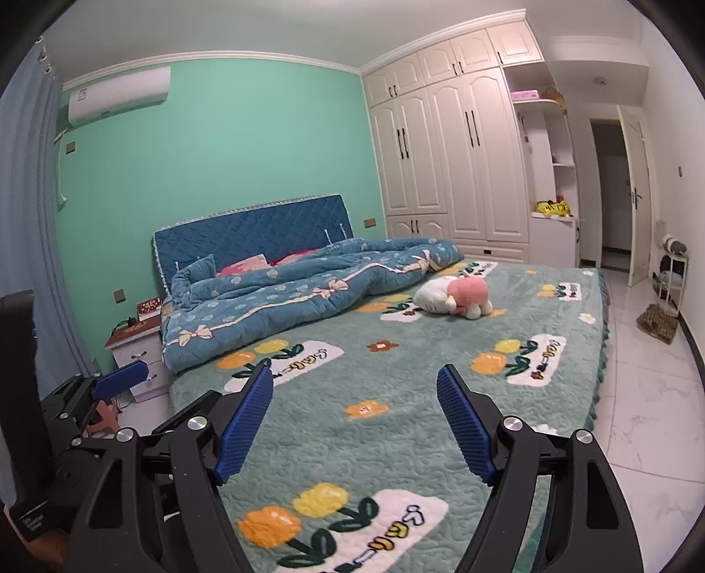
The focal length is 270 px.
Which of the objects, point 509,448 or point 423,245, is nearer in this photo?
point 509,448

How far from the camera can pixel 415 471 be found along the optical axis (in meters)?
0.350

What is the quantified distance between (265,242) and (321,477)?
2.022m

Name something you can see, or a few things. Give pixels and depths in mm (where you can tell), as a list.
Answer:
- white floor [652, 397]
- bed [397, 441]: 424 mm
- shoe rack [672, 269]
- headboard [256, 229]: 2067 mm
- plush toy [458, 298]: 827 mm
- blue quilt [287, 304]: 995 mm

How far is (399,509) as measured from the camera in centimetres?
28.4

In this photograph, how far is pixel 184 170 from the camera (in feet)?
5.430

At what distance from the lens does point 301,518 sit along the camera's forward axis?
29.0 cm

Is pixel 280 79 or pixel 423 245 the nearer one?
pixel 423 245

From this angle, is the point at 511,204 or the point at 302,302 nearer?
the point at 302,302

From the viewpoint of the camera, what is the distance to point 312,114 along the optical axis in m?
2.229

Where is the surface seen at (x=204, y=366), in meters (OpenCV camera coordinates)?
(-0.483, 0.221, 0.781)

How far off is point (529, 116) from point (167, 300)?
3.243 metres

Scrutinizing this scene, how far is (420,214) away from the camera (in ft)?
8.716

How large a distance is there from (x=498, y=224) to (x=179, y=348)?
93.28 inches

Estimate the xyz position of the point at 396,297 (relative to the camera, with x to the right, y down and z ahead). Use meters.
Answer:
(0.196, -0.006, 1.172)

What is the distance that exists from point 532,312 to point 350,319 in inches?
25.81

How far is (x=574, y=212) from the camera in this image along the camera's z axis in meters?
1.803

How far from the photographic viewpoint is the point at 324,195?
2442mm
